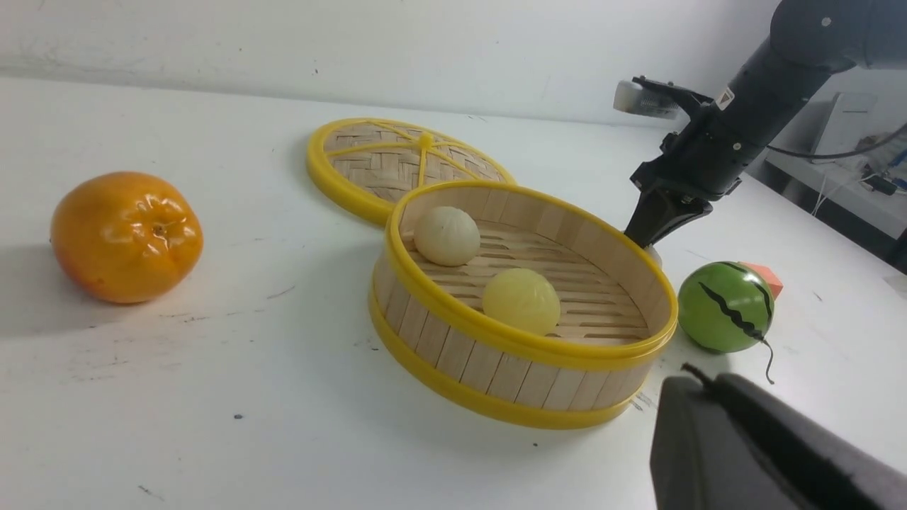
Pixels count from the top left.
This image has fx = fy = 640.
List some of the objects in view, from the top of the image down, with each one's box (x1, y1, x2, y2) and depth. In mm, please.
woven bamboo steamer lid: [307, 118, 514, 226], 603 mm
orange pumpkin: [50, 172, 203, 304], 362 mm
round bamboo steamer basket: [369, 181, 678, 429], 510 mm
beige ball: [414, 206, 480, 266], 474 mm
green watermelon: [678, 261, 774, 352], 516 mm
pale yellow ball: [482, 268, 560, 336], 431 mm

